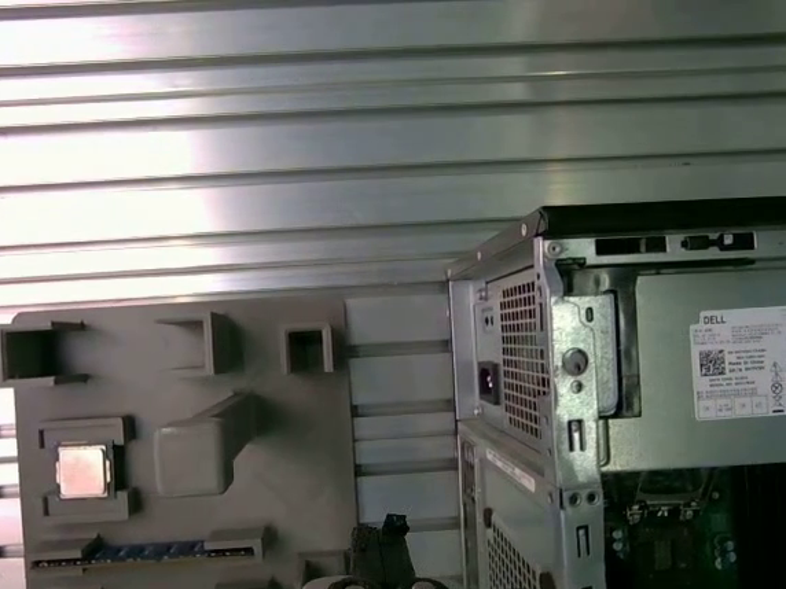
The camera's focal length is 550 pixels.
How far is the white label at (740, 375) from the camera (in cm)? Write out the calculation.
Actual size: about 4.2 cm
Edges: (736, 310), (743, 418)
Size in the image = sqrt((743 - 736)^2 + (418 - 310)^2) = 108 px
Depth = focal length * actual size / size in the image = 550 * 4.2 / 108 = 21.4 cm
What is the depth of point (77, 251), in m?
0.364
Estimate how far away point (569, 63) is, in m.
0.370
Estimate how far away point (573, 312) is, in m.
0.196
